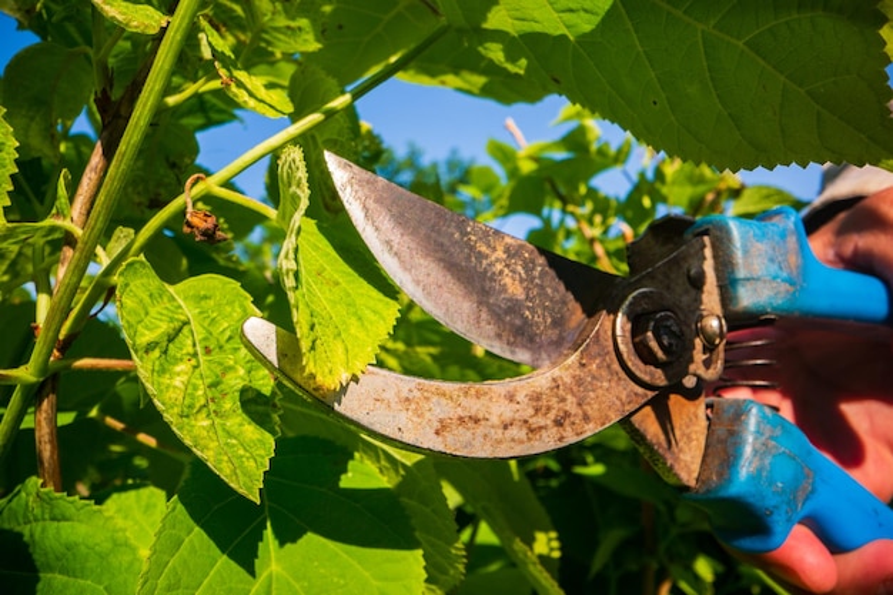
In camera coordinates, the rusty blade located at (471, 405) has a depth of 22.8 cm.
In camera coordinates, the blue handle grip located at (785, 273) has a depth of 26.1 cm.
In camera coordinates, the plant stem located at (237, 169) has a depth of 22.0 cm.
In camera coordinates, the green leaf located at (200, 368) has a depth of 20.2 cm.
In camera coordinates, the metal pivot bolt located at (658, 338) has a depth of 25.3 cm.
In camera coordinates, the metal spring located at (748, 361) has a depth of 28.1 cm.
